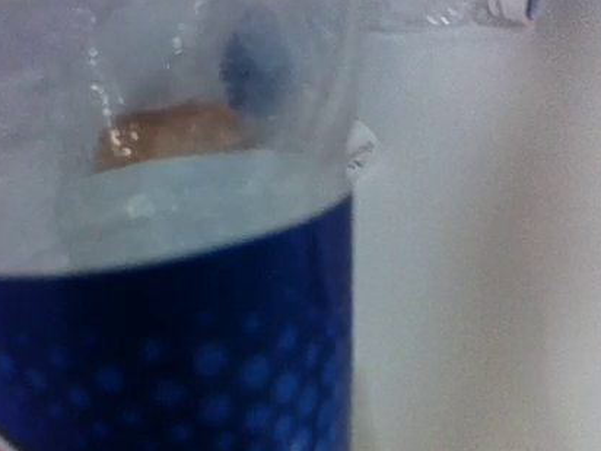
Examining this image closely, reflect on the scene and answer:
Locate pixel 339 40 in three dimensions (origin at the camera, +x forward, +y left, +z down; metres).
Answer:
(0.324, -0.028, -0.126)

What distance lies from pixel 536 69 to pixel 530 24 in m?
0.043

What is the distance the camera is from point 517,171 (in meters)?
0.227

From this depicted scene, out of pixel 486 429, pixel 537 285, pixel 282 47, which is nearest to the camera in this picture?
pixel 486 429

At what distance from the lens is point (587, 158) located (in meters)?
0.212

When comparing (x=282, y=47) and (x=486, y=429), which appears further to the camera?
(x=282, y=47)

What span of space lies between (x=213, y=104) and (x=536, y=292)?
209mm

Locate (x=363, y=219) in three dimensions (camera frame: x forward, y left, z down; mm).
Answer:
(254, -33, -3)

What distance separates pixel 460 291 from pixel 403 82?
0.470 ft

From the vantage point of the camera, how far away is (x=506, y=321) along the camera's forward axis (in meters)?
0.193

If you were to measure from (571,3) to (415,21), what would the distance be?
10.6cm

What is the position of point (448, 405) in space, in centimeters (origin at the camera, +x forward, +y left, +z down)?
(18.5, -6.1, 7.1)

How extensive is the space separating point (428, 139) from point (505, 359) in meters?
0.127

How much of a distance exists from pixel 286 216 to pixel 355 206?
3.8cm

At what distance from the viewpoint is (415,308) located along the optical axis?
21.5 centimetres

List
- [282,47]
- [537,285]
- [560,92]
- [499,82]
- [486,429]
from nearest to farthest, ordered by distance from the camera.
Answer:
[486,429], [537,285], [560,92], [499,82], [282,47]

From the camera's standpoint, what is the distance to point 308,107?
11.95 inches

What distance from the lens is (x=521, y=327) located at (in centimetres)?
18.8

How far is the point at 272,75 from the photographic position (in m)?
0.305

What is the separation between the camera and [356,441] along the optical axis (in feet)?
0.636

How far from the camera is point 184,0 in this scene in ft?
1.005

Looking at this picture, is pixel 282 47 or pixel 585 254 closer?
pixel 585 254

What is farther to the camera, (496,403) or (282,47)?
(282,47)
